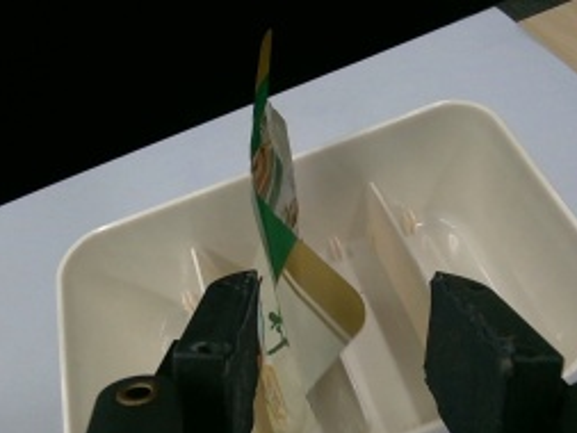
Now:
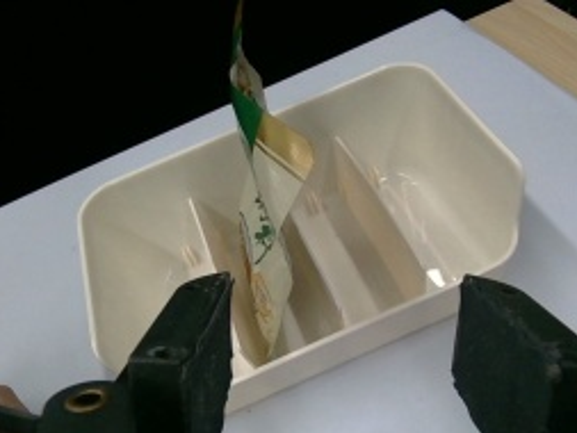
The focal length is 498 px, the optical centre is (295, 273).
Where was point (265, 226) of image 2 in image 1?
[279, 314]
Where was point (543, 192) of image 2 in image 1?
out of view
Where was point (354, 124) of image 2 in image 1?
[392, 166]
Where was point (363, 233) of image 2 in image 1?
[393, 290]
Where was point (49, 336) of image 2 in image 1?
[28, 381]
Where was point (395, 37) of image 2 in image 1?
[438, 38]
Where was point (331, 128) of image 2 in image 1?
[365, 171]
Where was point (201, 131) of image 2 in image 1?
[210, 139]
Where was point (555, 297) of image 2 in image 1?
out of view
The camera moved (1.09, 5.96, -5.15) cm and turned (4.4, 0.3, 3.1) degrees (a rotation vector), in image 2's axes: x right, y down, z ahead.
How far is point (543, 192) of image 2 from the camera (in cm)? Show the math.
In image 1: out of view, so can't triangulate
Depth by eye ≈ 34.8 cm
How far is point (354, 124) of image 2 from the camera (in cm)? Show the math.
In image 1: (392, 166)
Lens distortion: small
Corrected for the turn = (392, 166) rotated by (-4.4, -0.3, -3.1) degrees = (383, 201)
Shift in y = 201 - 124 = 77 px
Pixels from centre = 201 - 273 = -72 px
Depth = (focal length · move down - pixels from centre · move ahead) / shift = (498 · 5.96 - (-72) · (-5.15)) / 77 = (2968.08 - 370.8) / 77 = 2597.28 / 77 = 33.7 cm
